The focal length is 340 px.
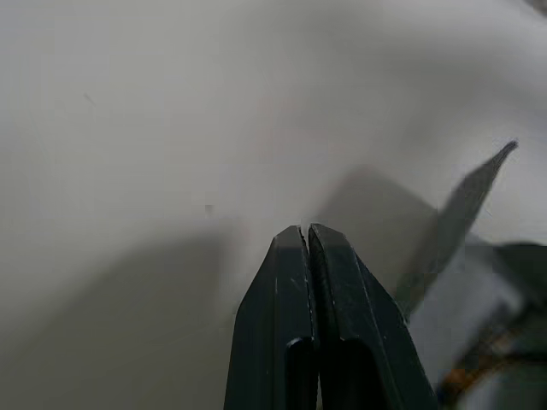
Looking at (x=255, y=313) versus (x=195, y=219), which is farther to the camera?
(x=195, y=219)

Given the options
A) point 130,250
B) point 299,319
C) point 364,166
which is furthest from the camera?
point 364,166

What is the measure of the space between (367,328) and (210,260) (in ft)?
0.228

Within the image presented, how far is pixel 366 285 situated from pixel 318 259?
0.040ft

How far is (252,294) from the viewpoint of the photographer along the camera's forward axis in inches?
2.75

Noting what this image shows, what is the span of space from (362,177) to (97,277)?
119mm

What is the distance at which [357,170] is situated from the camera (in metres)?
0.164

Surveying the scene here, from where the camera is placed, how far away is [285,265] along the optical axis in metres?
0.072

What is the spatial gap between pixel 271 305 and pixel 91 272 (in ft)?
0.244

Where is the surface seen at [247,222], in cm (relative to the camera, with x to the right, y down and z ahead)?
(-1.1, 0.6, 13.1)

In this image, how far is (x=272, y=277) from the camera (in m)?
0.070

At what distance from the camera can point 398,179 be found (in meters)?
0.165

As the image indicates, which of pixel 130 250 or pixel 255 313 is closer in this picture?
pixel 255 313

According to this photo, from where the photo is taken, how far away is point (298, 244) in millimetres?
80

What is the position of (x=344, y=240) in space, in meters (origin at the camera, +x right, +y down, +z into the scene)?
(0.017, 0.008, 0.081)

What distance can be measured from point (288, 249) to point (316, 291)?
1.2cm

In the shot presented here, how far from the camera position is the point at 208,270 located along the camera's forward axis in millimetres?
115

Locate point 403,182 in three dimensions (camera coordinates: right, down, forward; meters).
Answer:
(0.063, -0.012, 0.165)

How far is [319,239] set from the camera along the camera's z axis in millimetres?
80

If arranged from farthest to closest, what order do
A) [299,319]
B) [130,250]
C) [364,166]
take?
[364,166]
[130,250]
[299,319]

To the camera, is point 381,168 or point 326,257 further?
point 381,168

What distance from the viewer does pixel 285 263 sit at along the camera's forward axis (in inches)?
2.87
